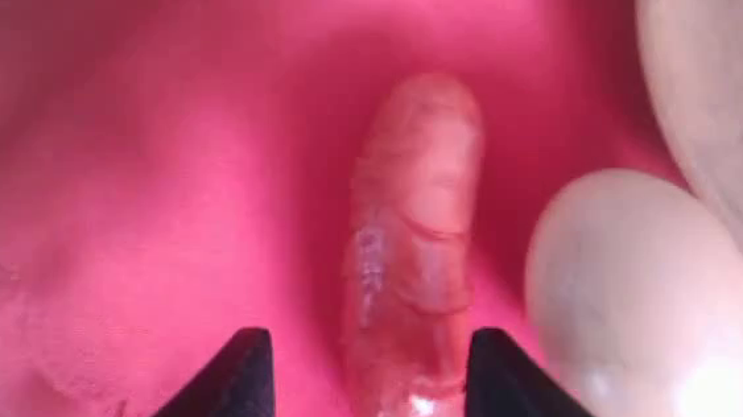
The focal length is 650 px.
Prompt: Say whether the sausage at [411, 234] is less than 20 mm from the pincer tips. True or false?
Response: False

